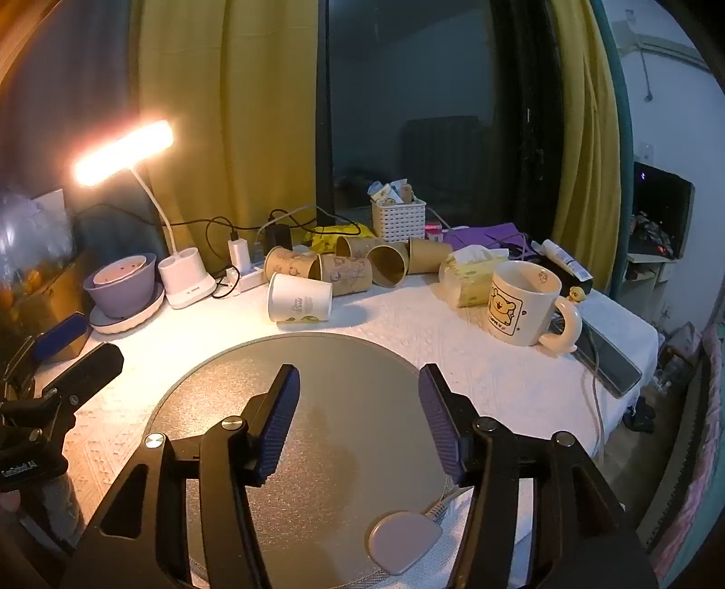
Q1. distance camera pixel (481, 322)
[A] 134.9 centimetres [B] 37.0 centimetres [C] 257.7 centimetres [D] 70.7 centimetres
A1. [B] 37.0 centimetres

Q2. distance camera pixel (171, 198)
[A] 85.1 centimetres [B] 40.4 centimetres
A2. [B] 40.4 centimetres

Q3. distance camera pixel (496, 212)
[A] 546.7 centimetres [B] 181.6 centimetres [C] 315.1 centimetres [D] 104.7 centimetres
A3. [D] 104.7 centimetres

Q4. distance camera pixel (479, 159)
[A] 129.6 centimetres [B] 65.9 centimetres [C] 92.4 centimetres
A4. [C] 92.4 centimetres

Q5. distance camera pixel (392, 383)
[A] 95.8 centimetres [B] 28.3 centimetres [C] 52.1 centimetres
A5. [B] 28.3 centimetres

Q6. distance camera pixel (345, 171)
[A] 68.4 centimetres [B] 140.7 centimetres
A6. [A] 68.4 centimetres

